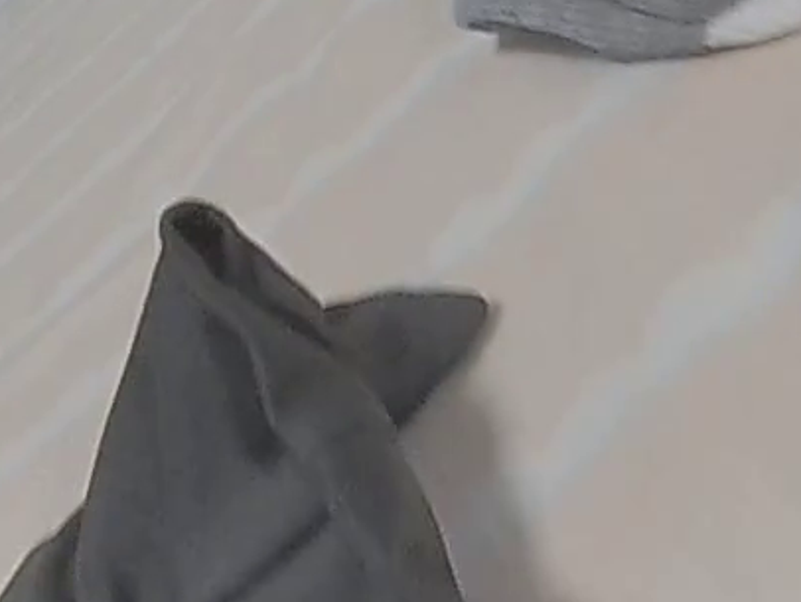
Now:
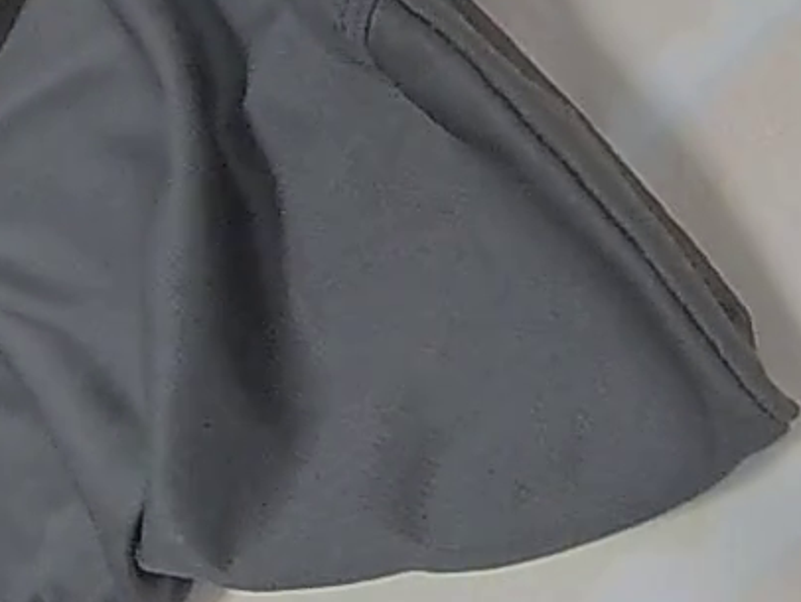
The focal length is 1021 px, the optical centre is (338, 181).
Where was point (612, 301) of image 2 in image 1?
out of view
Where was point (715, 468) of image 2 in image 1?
out of view
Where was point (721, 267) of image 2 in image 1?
out of view
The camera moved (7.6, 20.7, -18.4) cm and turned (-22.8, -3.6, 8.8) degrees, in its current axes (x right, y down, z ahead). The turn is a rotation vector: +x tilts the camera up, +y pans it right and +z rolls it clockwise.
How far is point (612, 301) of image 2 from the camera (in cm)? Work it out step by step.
Match in image 1: out of view, so can't triangulate
Depth ~ 17.6 cm
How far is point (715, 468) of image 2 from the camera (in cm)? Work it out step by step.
Match in image 1: out of view, so can't triangulate
Depth ~ 15.4 cm
